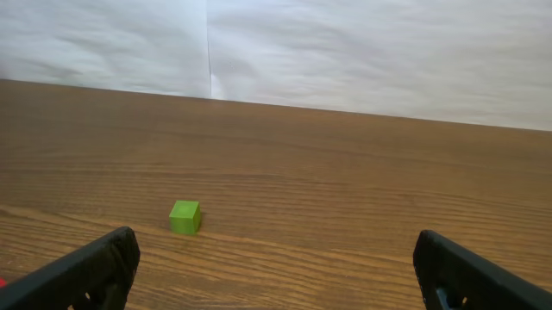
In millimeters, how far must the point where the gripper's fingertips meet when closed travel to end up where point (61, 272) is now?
61

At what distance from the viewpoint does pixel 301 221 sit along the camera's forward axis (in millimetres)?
344

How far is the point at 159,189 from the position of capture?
37.9cm

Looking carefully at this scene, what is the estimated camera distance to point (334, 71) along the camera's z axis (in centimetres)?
58.1

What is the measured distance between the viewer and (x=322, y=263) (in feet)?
0.967

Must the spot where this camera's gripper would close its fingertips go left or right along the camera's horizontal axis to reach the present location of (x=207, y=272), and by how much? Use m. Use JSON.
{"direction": "left", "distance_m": 0.069}

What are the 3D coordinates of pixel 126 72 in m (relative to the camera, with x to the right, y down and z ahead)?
(-0.345, -0.197, 0.642)

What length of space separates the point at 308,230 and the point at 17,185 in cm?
38.7

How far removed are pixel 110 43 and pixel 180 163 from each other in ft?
1.240

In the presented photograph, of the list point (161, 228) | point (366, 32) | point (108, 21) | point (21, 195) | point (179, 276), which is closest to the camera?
point (179, 276)

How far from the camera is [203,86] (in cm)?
63.7

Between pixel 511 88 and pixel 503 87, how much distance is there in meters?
0.015

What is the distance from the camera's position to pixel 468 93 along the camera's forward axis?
574mm

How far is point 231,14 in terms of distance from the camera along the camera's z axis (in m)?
0.546

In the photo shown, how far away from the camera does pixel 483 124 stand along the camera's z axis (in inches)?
24.05

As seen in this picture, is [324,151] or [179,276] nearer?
[179,276]

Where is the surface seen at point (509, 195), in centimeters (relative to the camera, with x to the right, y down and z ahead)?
(34.1, 5.5, 40.8)

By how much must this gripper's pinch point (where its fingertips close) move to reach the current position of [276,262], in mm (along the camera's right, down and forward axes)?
(0, 79, 194)

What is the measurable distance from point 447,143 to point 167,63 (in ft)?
1.966

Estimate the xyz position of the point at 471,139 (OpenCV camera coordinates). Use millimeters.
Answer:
(385, -38, 552)

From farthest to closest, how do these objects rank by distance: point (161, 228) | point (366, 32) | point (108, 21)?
point (108, 21), point (366, 32), point (161, 228)

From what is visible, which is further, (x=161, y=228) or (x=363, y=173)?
(x=363, y=173)

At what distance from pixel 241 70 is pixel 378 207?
1.320 ft

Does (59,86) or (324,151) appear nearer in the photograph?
(324,151)

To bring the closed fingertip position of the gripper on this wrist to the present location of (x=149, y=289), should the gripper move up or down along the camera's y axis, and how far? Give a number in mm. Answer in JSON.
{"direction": "down", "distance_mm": 93}

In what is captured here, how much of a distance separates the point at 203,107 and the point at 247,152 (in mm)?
206

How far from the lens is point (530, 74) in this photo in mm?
541
